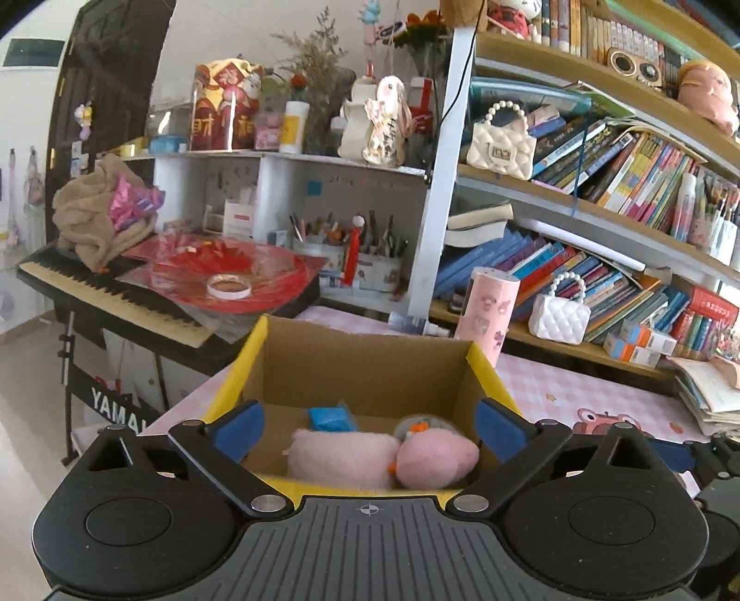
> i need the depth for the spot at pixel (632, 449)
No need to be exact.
I'd estimate 7 cm.
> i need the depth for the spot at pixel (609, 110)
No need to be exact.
Depth: 47 cm.
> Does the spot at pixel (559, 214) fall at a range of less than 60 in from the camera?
Yes.
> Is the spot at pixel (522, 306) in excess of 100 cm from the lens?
No.
